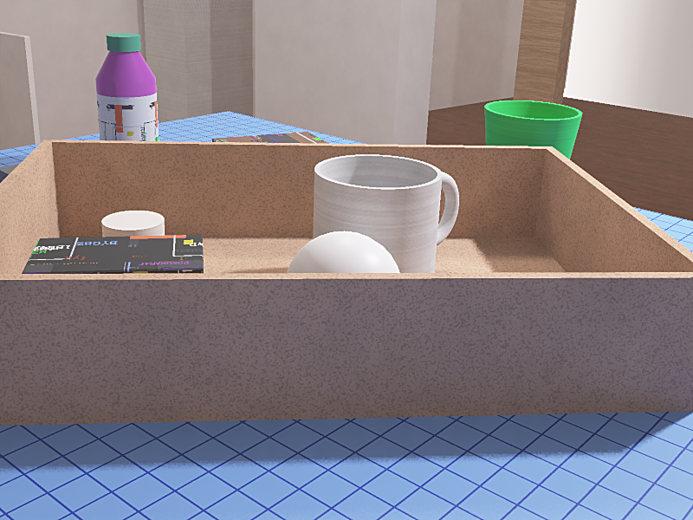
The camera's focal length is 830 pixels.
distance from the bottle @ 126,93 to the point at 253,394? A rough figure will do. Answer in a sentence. From the bottle @ 126,93 to the point at 253,394 it is 44 centimeters.
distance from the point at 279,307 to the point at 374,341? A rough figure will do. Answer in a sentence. From the point at 279,307 to the point at 374,341 it is 5 centimeters.
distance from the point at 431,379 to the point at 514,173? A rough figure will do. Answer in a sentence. From the point at 431,379 to the point at 514,173 it is 28 centimeters.
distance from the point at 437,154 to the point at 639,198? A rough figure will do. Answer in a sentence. From the point at 437,154 to the point at 639,198 it is 287 centimeters.
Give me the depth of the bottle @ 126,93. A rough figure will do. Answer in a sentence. The z-distance from the camera to the bottle @ 126,93 is 75 centimeters.
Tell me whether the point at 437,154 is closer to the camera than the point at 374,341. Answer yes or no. No
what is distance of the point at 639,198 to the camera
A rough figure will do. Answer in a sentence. The z-distance from the camera to the point at 639,198 is 328 centimeters.
